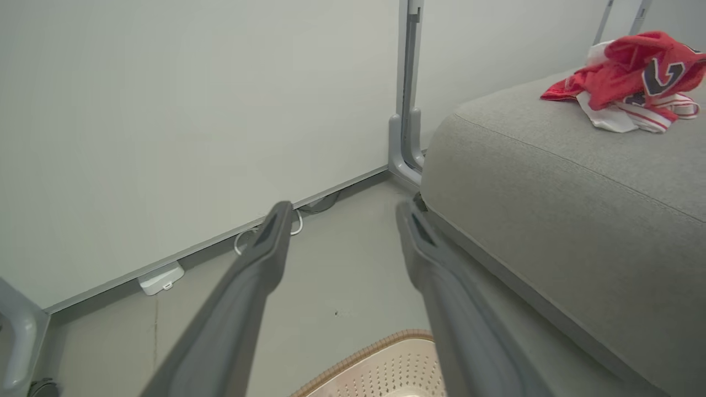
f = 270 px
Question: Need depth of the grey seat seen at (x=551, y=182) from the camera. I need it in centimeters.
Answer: approximately 37.6 centimeters

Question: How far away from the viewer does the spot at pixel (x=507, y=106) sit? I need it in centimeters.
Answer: approximately 48.9 centimeters

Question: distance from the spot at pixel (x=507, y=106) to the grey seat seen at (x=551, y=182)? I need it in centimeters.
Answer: approximately 18.4 centimeters

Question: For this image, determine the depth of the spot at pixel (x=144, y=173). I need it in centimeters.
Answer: approximately 51.3 centimeters

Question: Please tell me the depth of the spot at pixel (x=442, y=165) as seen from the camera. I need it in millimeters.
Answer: approximately 557 millimeters

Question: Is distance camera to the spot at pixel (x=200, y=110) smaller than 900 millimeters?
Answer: yes

